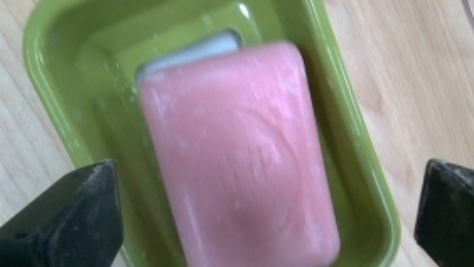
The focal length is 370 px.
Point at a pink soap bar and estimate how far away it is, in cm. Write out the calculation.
Pixel: (226, 105)
Edges: (167, 188), (319, 150)
Span in pixels = √((319 - 167)² + (188 - 150)²) = 157 px
Physical span ≈ 4.9 cm
Depth = focal length × physical span / span in pixels = 370 × 4.9 / 157 = 11.5 cm
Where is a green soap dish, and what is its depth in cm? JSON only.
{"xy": [134, 12], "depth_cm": 12.4}
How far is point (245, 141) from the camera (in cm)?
11.1
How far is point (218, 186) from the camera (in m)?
0.11
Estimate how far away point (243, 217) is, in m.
0.12
